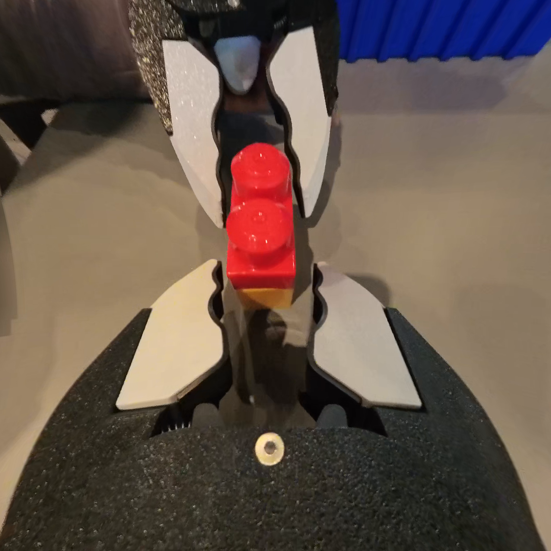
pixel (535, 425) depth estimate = 134 millimeters.
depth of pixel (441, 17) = 237 millimeters.
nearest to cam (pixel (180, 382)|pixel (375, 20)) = Pixel (180, 382).
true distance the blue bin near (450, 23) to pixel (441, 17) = 12 millimeters.
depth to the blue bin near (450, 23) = 241 millimeters.
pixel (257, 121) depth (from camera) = 234 millimeters.
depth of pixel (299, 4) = 122 millimeters.
